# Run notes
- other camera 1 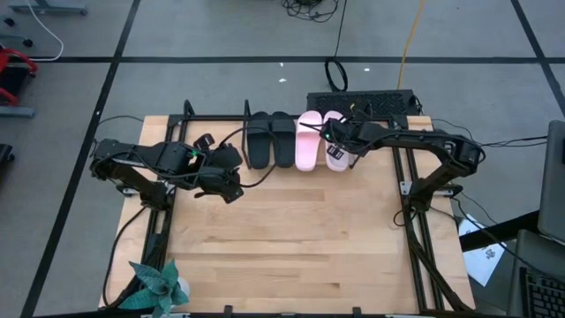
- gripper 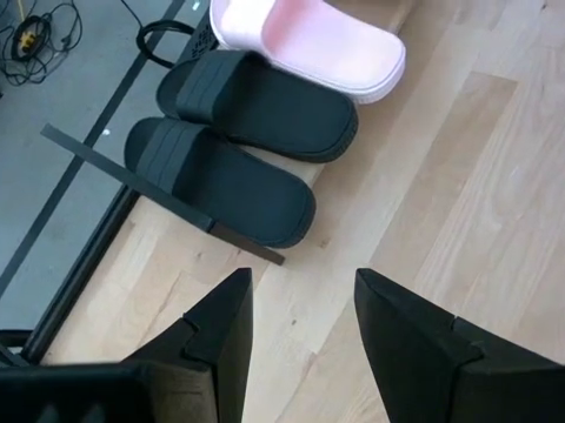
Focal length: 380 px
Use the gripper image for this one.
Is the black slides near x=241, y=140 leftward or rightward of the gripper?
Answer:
left
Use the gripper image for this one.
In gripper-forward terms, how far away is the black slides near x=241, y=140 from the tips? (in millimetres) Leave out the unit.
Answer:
310
